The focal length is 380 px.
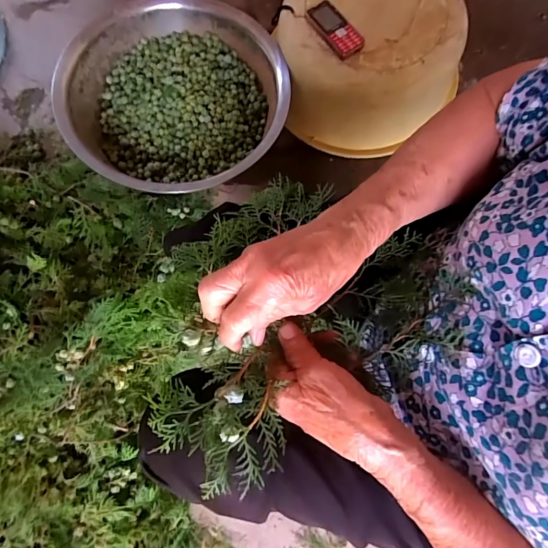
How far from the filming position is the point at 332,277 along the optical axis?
10.73 inches

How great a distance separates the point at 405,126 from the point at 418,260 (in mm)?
554

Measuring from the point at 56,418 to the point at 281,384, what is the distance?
0.492 metres

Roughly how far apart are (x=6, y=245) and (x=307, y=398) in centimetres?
65.4

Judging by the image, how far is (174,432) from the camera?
0.874 feet

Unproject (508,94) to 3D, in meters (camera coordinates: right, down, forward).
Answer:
(0.176, -0.136, 0.290)

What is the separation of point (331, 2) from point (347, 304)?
2.283 ft

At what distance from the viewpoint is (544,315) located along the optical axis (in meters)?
0.234

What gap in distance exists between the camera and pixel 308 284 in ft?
0.868

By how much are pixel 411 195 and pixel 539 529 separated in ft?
0.740

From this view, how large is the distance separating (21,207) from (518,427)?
83.6 cm

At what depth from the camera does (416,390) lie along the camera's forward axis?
31.5 centimetres

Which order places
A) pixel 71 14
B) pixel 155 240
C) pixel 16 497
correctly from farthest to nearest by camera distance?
pixel 71 14 > pixel 155 240 > pixel 16 497

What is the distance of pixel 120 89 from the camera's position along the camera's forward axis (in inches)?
33.59

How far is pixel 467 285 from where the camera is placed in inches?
11.18

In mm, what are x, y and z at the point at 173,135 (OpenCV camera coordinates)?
(-218, -300, 818)

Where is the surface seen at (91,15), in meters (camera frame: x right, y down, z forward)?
(-0.490, -0.691, 0.991)

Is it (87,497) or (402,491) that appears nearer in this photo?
(402,491)

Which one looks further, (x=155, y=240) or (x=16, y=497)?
(x=155, y=240)

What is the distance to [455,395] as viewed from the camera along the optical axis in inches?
10.84

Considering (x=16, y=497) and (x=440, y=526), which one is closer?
(x=440, y=526)

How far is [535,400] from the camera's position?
0.230 metres

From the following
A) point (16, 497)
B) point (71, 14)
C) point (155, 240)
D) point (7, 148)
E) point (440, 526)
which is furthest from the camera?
point (71, 14)
